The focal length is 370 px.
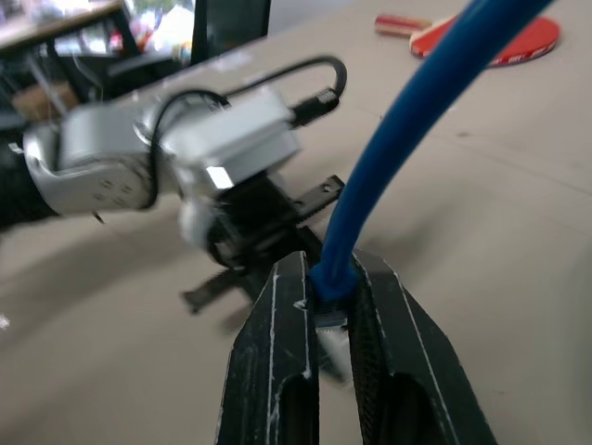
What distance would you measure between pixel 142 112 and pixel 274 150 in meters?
0.109

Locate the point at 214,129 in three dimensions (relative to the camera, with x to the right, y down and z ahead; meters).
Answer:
(-0.036, -0.041, 0.161)

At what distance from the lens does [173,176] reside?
21.4 centimetres

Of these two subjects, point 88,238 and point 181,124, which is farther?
point 88,238

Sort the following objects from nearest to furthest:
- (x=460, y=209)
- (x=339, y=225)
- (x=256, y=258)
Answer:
1. (x=339, y=225)
2. (x=256, y=258)
3. (x=460, y=209)

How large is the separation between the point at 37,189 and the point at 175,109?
0.098 metres

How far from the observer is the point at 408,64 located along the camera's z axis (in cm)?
44.2

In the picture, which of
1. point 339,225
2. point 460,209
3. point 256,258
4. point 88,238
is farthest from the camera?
point 88,238

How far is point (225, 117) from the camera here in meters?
0.164

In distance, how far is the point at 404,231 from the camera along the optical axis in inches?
9.28

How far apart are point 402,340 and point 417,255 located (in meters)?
0.166

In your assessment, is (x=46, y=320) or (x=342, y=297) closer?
(x=342, y=297)

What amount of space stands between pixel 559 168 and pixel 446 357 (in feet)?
0.835

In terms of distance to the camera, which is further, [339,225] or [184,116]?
[184,116]

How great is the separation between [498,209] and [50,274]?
332 mm

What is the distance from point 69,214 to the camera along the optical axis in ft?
0.762

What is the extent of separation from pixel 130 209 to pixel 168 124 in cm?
6.8

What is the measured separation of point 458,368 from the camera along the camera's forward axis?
0.061 meters

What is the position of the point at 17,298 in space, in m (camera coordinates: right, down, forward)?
(-0.211, 0.058, 0.272)

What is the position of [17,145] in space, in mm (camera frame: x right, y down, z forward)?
(-170, -47, 219)

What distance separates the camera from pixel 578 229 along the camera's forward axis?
0.211 m

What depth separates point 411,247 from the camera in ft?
0.736

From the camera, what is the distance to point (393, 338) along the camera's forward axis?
63 mm
